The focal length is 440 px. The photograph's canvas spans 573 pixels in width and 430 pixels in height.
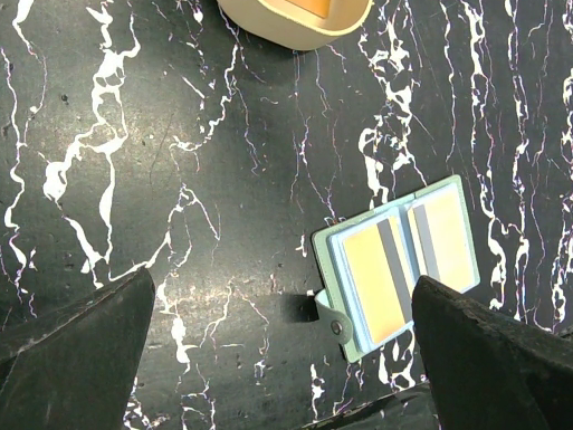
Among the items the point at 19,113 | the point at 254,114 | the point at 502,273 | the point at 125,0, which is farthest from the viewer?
the point at 502,273

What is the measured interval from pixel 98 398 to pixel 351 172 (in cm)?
25.6

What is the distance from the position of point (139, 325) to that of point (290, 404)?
0.20m

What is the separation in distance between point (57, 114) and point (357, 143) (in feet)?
0.67

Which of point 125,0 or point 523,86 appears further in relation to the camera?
point 523,86

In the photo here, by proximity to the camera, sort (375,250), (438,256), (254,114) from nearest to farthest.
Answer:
(254,114) < (375,250) < (438,256)

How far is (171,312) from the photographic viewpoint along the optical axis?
0.868 ft

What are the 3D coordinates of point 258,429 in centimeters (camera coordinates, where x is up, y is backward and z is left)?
(-14.7, -29.4, 1.9)

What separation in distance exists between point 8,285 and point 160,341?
0.287 ft

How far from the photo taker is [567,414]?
0.07 meters

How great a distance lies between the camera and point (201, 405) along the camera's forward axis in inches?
10.79

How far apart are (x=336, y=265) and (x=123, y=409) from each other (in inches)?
8.27

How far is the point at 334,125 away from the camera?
32.3 centimetres

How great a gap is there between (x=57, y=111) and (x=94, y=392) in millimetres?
180

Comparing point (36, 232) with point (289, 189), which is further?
point (289, 189)

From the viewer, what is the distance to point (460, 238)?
0.38m

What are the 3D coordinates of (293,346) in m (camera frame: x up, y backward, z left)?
(-0.093, -0.307, -0.005)

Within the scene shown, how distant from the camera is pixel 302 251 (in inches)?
12.21

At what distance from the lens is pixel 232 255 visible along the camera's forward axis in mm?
284

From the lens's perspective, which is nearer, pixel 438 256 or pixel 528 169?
pixel 438 256

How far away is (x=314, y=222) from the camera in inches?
12.39

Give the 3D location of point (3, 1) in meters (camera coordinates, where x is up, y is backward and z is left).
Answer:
(0.108, -0.222, 0.143)

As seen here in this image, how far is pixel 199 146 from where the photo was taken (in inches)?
10.74
